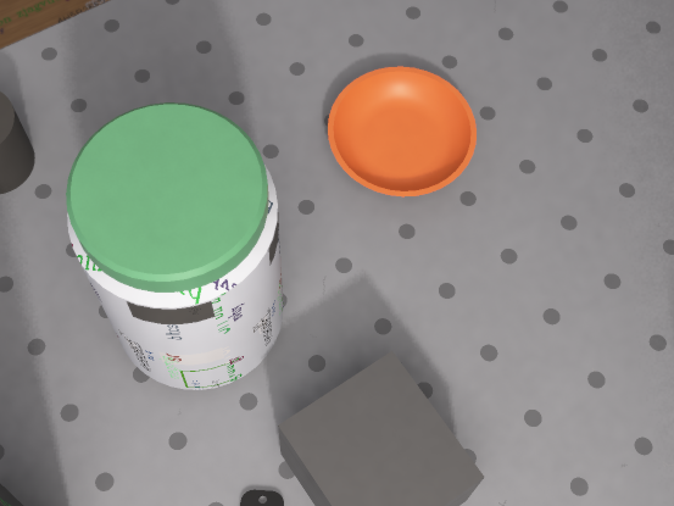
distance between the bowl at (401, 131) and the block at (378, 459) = 19 cm
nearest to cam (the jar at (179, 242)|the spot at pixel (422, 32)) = the jar at (179, 242)
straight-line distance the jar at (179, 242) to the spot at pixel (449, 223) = 20 cm
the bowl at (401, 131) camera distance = 56 cm
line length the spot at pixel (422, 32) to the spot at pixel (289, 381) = 21 cm
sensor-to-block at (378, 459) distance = 44 cm
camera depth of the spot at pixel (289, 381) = 50 cm
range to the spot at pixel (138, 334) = 43 cm
